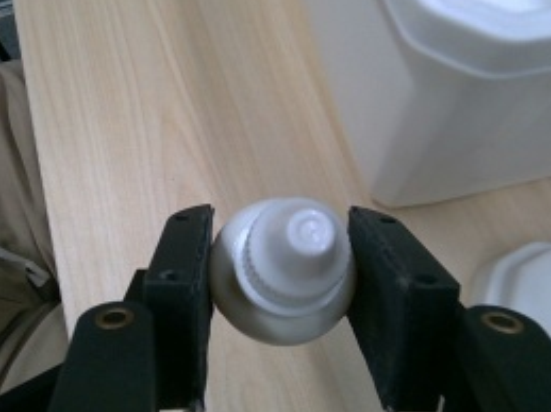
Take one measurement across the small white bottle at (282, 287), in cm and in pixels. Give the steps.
Real size ≈ 2.9 cm
Edges: (282, 198), (282, 345)
Size in the image = 345 - 198 = 147 px
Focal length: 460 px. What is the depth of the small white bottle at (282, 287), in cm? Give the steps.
Depth = focal length · real size / size in the image = 460 · 2.9 / 147 = 9.1 cm
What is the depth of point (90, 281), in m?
0.22
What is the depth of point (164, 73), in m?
0.25
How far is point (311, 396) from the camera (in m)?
0.19
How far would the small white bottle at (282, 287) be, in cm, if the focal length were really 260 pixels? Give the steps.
Depth = focal length · real size / size in the image = 260 · 2.9 / 147 = 5.1 cm
